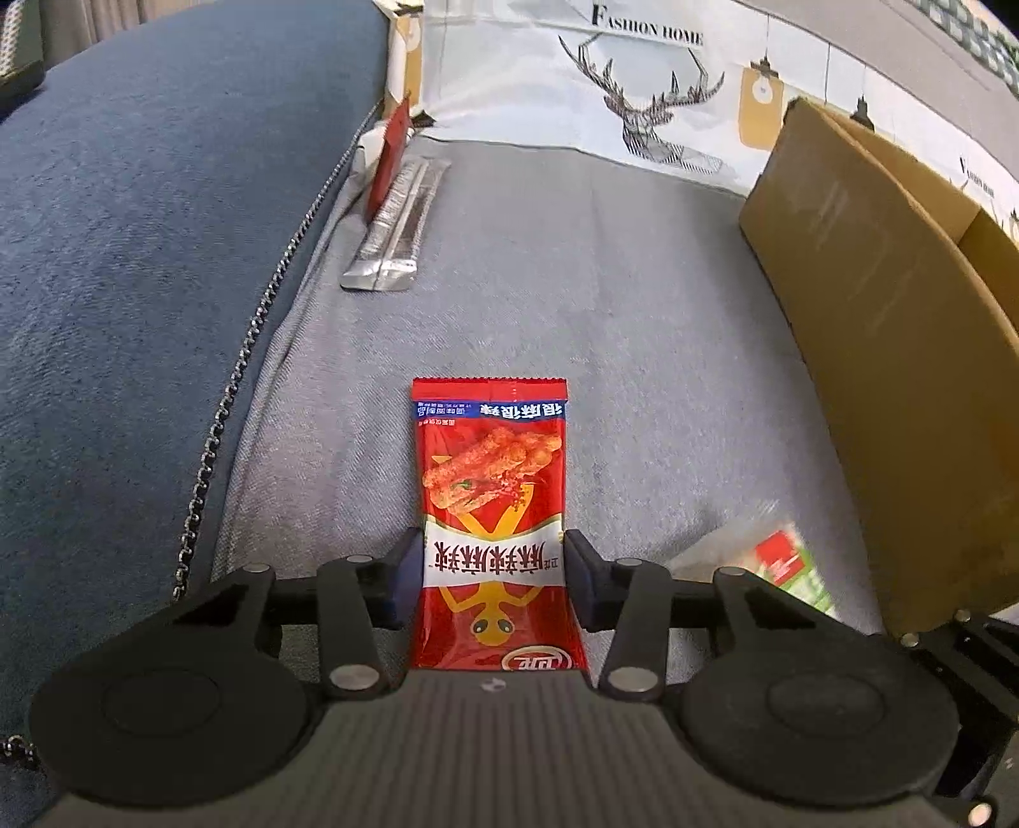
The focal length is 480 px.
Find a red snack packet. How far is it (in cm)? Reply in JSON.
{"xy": [494, 510], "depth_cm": 15.2}
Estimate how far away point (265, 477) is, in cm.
16.4
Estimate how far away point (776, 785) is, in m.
0.035
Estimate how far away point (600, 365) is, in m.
0.226
